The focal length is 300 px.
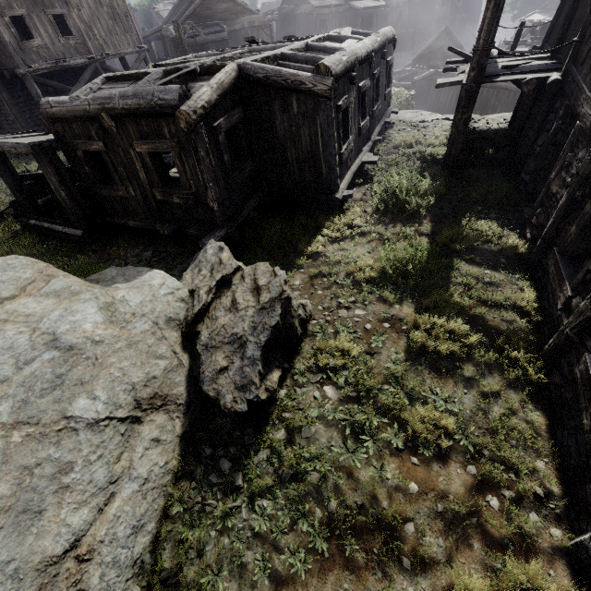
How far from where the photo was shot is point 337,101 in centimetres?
750

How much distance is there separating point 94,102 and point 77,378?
6.36m

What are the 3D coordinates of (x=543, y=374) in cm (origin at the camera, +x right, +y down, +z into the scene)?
(373, 119, 445)

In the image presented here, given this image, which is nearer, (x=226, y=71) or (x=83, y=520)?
(x=83, y=520)

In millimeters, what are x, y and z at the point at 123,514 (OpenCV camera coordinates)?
(-1976, 2516, 3391)

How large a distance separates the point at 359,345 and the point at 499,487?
8.42 ft

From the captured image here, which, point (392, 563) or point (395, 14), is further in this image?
point (395, 14)

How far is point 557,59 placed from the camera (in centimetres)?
845

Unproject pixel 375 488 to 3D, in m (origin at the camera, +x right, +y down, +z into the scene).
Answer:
(0.99, 2.38, 3.65)

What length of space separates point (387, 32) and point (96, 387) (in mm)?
14536

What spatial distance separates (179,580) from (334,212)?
25.8ft

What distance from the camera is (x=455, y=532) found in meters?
3.30

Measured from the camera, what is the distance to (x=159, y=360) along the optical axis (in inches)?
174

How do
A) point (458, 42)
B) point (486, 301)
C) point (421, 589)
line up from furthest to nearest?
point (458, 42) > point (486, 301) > point (421, 589)

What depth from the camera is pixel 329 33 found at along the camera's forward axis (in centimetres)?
1143

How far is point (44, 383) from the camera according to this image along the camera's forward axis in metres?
3.71

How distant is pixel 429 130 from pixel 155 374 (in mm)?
14688

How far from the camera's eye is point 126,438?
3.83 metres

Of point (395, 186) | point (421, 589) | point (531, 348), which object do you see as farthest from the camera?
point (395, 186)

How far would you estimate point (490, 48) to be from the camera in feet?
25.1

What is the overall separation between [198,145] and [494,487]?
25.3 ft

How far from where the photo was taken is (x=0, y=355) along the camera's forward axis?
3723mm

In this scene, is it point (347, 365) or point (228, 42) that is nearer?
point (347, 365)
